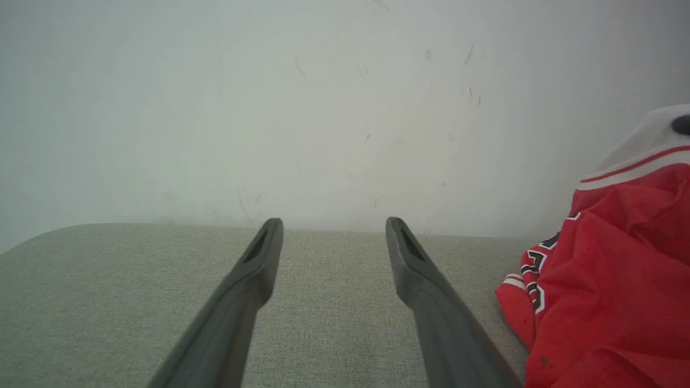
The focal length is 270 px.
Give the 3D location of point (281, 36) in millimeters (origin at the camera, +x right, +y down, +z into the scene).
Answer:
(-96, -234, 408)

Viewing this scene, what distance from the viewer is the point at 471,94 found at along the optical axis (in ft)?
1.446

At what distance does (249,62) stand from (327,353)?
1.370ft

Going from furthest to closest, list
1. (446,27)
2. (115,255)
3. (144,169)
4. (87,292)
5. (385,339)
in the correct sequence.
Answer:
(144,169) > (446,27) > (115,255) > (87,292) > (385,339)

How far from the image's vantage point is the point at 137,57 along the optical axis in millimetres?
420

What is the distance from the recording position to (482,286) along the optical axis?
0.976ft

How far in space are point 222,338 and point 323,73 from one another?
0.430 meters

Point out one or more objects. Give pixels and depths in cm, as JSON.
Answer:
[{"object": "garment", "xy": [609, 286], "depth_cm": 16.8}]

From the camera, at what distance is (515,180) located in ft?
1.662

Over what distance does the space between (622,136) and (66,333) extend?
82.3 centimetres

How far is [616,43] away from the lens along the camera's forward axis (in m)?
0.403

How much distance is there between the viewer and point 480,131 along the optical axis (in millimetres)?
468

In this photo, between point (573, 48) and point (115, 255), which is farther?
point (573, 48)

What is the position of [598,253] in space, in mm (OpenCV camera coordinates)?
(181, 46, 183)

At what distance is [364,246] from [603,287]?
251 mm

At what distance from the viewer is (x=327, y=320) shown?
0.796 ft

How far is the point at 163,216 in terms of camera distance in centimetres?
54.9

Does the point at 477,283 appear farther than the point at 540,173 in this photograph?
No
